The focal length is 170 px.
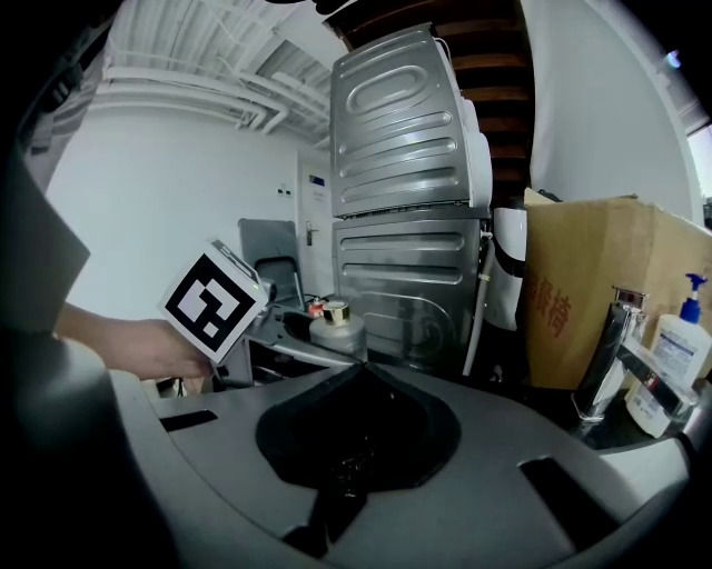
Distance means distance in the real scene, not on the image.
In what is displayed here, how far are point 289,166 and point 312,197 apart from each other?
508 mm

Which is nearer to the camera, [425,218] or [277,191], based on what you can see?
[425,218]

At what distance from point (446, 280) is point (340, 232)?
0.392 meters

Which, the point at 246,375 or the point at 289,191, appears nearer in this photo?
the point at 246,375

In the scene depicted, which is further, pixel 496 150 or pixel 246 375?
pixel 496 150

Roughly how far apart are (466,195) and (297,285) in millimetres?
1832

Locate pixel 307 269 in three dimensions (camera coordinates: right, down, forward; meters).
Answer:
(-0.747, -0.186, 2.208)

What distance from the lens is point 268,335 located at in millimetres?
124

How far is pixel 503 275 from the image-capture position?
81.5 cm

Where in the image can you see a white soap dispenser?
(680,345)

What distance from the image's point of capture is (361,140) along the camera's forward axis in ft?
1.528

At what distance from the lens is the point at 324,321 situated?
18.3 centimetres

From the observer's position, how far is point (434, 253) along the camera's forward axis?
17.34 inches

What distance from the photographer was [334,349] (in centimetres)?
16.2

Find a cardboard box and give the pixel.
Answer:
(579,278)

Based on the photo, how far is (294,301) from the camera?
6.064 ft

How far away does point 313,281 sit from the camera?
2.303 meters

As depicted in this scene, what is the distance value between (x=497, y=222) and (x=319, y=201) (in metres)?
2.182

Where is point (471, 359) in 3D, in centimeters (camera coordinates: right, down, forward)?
(33.2, 23.4, 43.6)

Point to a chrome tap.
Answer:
[610,356]
